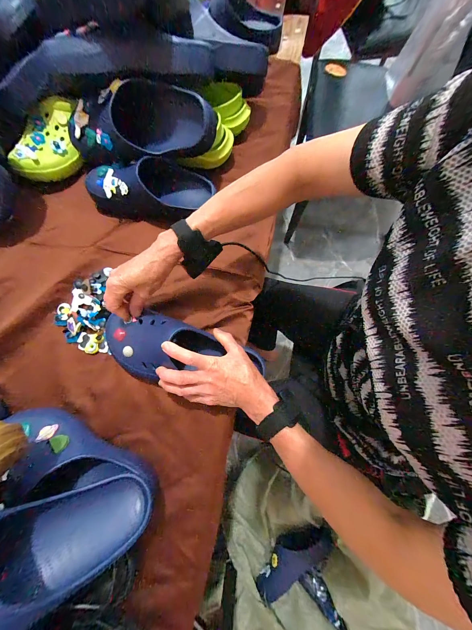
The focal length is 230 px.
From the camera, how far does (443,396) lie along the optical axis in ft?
0.579

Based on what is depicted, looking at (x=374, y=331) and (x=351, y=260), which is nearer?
(x=374, y=331)

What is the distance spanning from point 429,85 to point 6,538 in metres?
1.246

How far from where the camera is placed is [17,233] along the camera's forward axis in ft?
1.567

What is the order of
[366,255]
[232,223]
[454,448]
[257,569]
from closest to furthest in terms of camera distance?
1. [454,448]
2. [232,223]
3. [257,569]
4. [366,255]

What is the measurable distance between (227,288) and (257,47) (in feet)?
1.542

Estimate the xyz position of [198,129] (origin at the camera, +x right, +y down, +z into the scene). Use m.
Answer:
(-0.068, -0.339, 0.419)

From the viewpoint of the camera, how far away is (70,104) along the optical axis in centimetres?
46.7

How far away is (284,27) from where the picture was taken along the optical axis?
2.029ft

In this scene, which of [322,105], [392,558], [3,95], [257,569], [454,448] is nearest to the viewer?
[454,448]

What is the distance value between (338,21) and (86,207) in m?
1.280

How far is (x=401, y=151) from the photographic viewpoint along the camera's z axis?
203 millimetres

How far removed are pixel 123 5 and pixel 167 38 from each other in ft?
0.214

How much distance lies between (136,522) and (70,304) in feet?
1.239

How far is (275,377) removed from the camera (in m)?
0.997

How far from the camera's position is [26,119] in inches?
18.10

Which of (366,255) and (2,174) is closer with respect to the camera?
(2,174)

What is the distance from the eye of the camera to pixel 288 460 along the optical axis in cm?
28.8

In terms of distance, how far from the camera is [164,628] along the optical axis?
0.462 m

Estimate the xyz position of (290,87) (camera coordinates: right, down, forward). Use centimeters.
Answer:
(13.5, -56.6, 57.1)

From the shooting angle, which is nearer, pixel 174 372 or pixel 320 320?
pixel 174 372

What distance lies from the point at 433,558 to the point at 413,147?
14.23 inches

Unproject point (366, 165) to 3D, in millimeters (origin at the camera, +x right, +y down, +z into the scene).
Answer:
(128, -147, 226)
